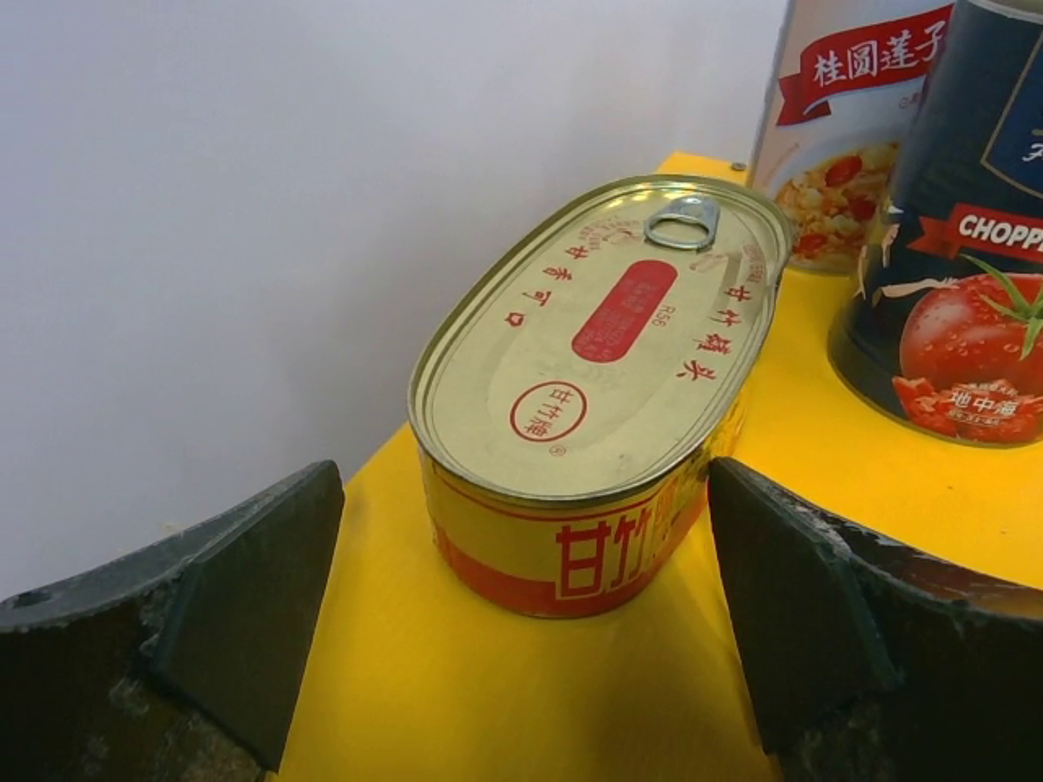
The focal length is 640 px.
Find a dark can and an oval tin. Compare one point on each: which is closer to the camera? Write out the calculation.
Dark can: pixel (936, 338), depth ≈ 16.9 cm
Oval tin: pixel (574, 395), depth ≈ 13.3 cm
Compare the depths: 13.3 < 16.9
Closer: oval tin
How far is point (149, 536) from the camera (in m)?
0.418
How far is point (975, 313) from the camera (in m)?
0.159
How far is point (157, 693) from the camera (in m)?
0.076
